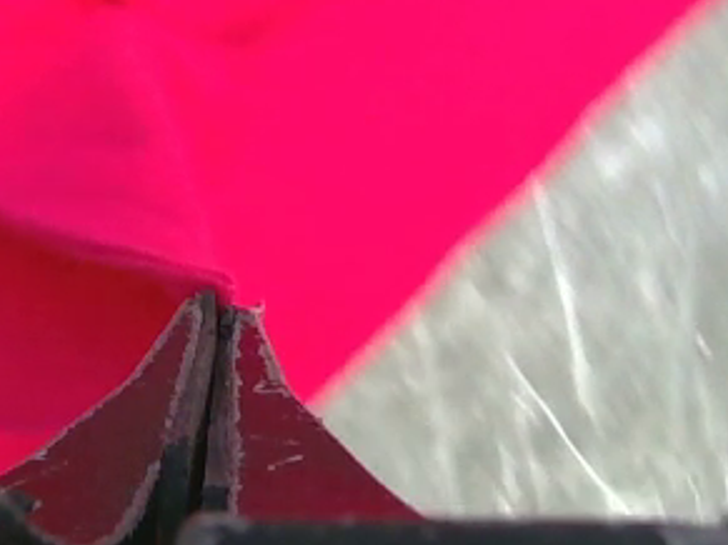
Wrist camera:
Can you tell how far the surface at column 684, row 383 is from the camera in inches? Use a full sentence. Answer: Seen from the camera, the surface at column 684, row 383 lies at a depth of 18.5 in.
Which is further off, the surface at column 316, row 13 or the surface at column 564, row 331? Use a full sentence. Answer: Of the surface at column 316, row 13 and the surface at column 564, row 331, the one with the larger depth is the surface at column 564, row 331.
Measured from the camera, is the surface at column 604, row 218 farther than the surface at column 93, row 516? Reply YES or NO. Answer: YES
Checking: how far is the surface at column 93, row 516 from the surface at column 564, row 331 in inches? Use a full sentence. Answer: In the real scene, the surface at column 93, row 516 and the surface at column 564, row 331 are separated by 14.5 in, point to point.
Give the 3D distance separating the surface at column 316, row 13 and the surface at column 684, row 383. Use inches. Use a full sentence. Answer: Taking depth into account, the surface at column 316, row 13 and the surface at column 684, row 383 are 9.9 in apart.
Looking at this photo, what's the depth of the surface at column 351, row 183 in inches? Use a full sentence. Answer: The estimated depth of the surface at column 351, row 183 from the camera is 13.9 in.
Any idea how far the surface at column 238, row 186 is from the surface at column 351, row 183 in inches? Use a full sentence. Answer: The segment joining the surface at column 238, row 186 and the surface at column 351, row 183 has a length of 1.8 in.
